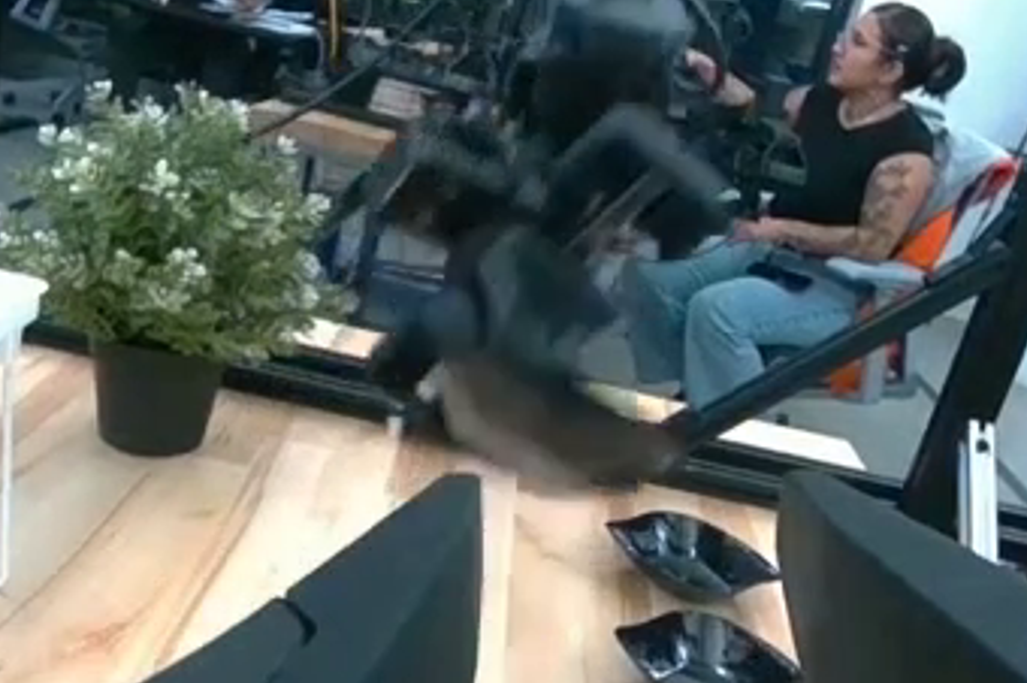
farther target (the green potted plant @ [167, 228], the glossy black mini plate @ [684, 551]) - The glossy black mini plate
length (the glossy black mini plate @ [684, 551]) - 93 mm
